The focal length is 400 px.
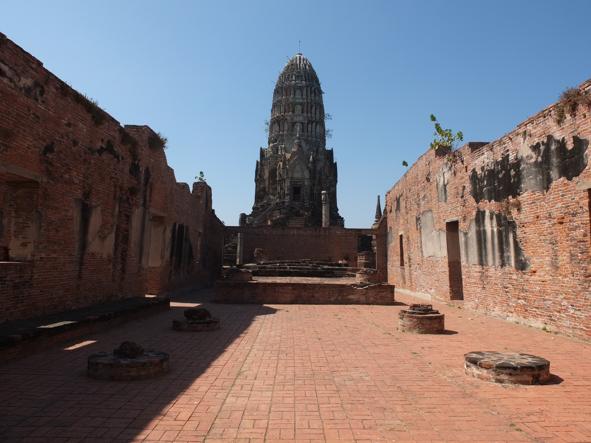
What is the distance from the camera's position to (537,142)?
800cm

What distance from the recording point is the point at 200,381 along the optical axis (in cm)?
440

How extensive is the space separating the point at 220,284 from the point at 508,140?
878cm

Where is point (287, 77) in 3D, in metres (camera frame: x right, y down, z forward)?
(-1.05, -18.71, 51.41)

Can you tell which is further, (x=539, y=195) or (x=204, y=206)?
(x=204, y=206)

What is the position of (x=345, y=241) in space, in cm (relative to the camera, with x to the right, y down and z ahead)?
(299, 119, 2392)

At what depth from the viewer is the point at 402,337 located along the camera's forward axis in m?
7.18

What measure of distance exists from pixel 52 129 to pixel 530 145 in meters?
9.31

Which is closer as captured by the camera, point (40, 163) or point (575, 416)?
point (575, 416)

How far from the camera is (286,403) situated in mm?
3814

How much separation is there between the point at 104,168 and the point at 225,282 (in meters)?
5.07

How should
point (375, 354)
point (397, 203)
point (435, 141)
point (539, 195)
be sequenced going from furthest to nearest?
point (397, 203), point (435, 141), point (539, 195), point (375, 354)

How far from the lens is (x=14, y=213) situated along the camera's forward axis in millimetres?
6855

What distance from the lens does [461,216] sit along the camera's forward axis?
11336mm

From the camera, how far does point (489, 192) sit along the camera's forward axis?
9.82 metres

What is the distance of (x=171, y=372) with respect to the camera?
4.73 metres

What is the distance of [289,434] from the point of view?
3.11 metres

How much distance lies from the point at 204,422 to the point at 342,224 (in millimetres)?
36112

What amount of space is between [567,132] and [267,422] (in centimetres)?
727

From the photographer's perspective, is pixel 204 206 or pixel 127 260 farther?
pixel 204 206

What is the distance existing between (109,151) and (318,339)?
21.0 feet

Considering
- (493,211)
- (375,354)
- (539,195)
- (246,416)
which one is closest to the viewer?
(246,416)

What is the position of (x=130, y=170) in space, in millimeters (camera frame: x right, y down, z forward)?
(-4292, -1332, 10352)
